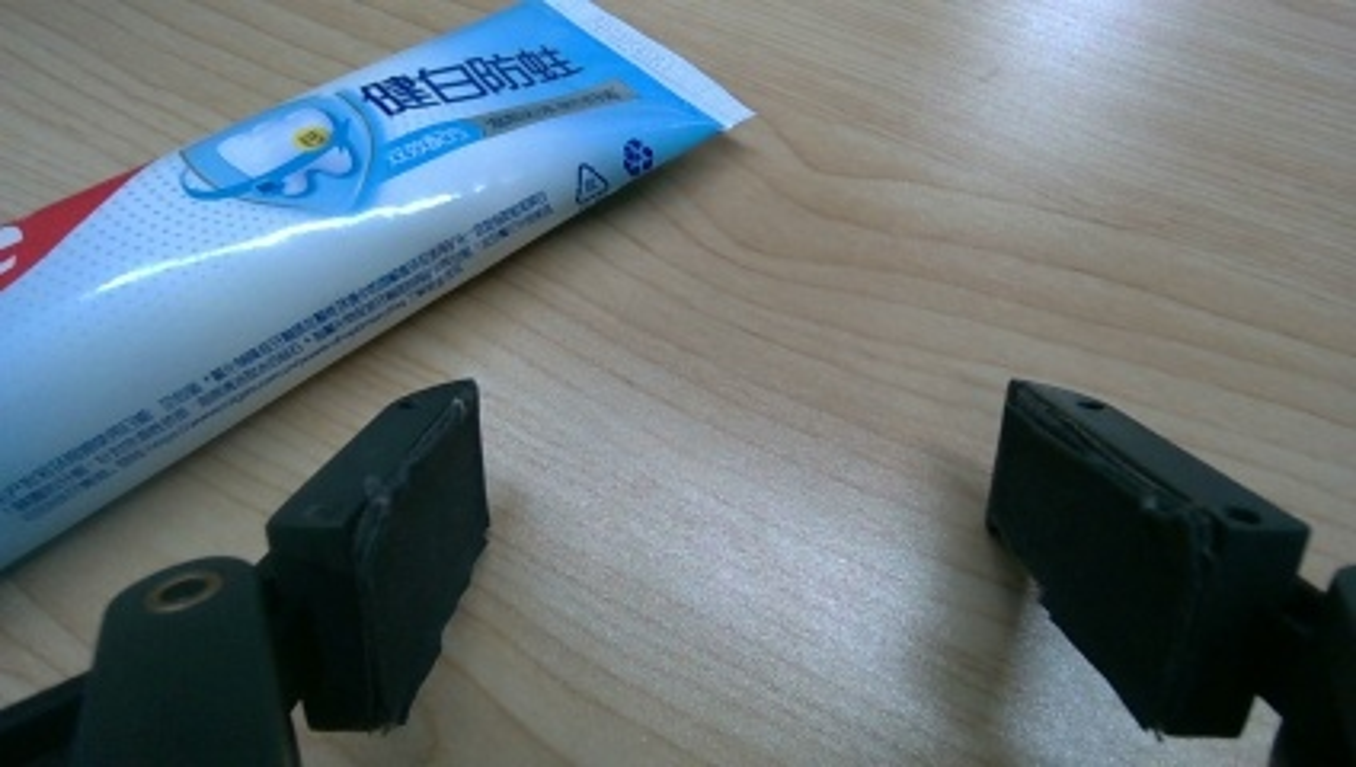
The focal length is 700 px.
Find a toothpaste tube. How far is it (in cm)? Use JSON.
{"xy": [199, 279], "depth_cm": 9.5}
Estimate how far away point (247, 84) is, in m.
0.155
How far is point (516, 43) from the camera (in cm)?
13.9
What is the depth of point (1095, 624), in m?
0.071
